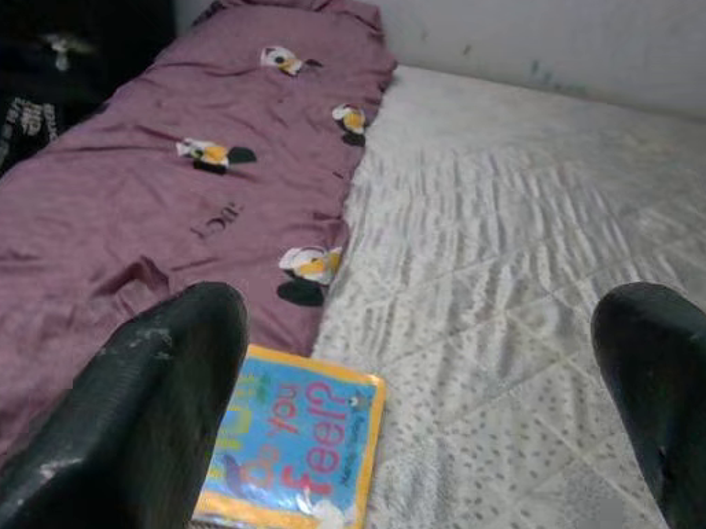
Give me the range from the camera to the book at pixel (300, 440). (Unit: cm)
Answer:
49.3
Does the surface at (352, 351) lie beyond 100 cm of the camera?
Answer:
Nope
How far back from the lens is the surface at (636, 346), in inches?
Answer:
3.3
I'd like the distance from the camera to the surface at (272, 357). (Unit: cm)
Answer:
54.6
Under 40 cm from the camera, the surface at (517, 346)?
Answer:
Nope
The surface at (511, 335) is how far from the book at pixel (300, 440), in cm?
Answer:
29.6
